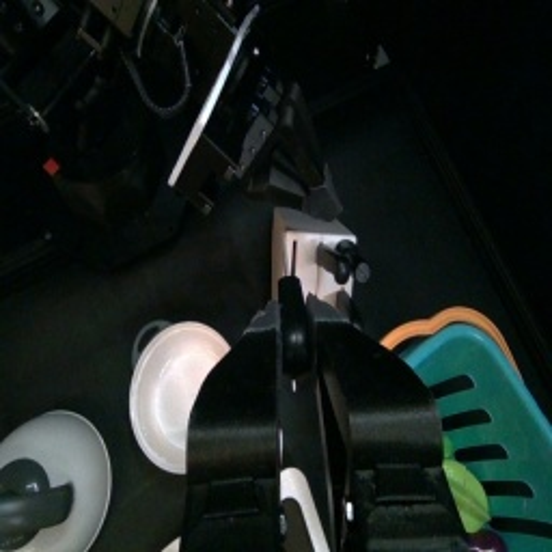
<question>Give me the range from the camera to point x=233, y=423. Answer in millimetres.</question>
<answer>73</answer>
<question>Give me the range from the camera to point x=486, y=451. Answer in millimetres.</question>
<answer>378</answer>
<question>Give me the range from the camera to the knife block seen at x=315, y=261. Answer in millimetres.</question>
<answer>333</answer>
